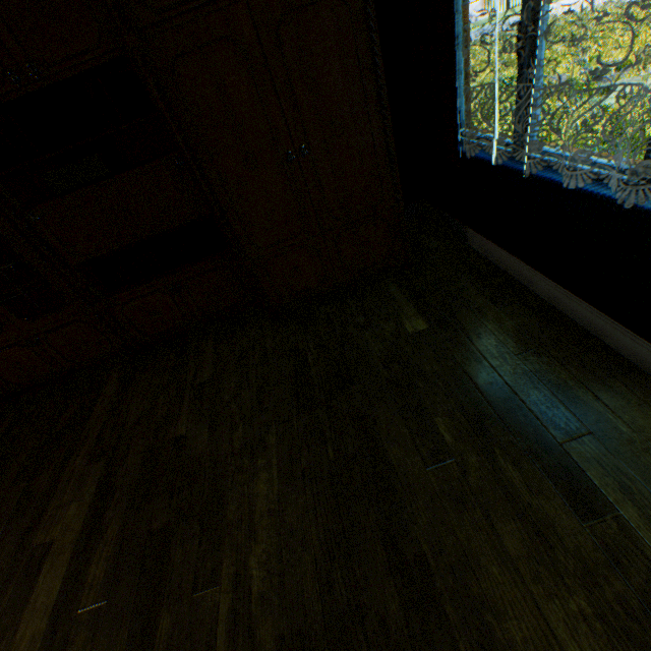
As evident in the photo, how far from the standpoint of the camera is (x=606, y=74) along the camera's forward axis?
7.49 meters

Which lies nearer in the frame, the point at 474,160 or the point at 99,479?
the point at 99,479

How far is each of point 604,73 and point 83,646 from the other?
12.1 m

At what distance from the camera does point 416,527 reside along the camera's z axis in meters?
1.44

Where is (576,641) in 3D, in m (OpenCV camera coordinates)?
(0.82, 1.04, 1.07)

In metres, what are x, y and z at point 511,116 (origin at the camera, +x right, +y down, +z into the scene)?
(3.88, -4.37, 6.80)

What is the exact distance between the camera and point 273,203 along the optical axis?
240 cm

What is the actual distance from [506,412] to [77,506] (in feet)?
8.61

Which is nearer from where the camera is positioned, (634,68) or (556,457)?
(556,457)

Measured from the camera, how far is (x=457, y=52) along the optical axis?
242 cm

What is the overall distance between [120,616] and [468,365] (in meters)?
2.19

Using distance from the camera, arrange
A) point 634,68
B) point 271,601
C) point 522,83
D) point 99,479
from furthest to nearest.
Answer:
1. point 634,68
2. point 99,479
3. point 522,83
4. point 271,601

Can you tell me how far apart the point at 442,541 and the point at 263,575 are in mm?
809

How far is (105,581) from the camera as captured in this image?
1656mm

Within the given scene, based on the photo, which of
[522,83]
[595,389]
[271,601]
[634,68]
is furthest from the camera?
[634,68]

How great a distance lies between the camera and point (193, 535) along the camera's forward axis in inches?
66.9

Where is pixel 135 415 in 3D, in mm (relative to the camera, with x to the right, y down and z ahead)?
(-1480, 702, 2539)

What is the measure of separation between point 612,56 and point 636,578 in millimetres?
11914

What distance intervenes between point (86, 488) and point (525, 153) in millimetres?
3579

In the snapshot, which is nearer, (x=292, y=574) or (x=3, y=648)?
(x=292, y=574)

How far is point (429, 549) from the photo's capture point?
136cm

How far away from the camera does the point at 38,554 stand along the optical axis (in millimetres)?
1880

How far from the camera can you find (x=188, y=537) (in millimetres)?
1699
